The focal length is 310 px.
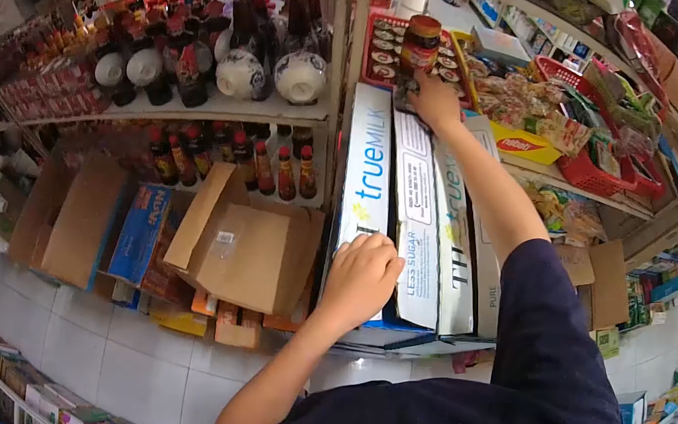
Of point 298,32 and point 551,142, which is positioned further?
point 551,142

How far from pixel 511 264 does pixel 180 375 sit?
1355 mm

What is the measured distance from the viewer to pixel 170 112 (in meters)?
0.65

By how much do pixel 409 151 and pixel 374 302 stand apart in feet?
0.77

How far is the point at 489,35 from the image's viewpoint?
68.3 centimetres

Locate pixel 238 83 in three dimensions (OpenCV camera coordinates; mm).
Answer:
(-195, -258, 547)

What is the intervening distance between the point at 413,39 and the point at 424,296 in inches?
19.59

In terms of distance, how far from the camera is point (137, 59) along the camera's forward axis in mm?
493

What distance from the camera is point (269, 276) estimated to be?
808 millimetres

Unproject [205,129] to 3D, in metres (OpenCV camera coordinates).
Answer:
(-0.460, -0.293, 0.968)

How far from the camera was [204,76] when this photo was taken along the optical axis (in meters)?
0.59

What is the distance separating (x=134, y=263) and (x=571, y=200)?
1.55 m

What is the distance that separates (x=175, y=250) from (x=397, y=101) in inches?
21.70

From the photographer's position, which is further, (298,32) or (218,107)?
(218,107)

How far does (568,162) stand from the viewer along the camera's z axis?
622 mm

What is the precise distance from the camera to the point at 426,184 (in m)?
0.42

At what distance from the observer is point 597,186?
61.1 centimetres

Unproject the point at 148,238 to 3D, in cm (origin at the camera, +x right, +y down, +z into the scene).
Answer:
(-48.2, 6.5, 66.6)

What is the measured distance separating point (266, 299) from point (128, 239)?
0.41 m

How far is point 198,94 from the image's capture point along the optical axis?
2.032 feet

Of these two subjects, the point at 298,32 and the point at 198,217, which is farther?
the point at 198,217
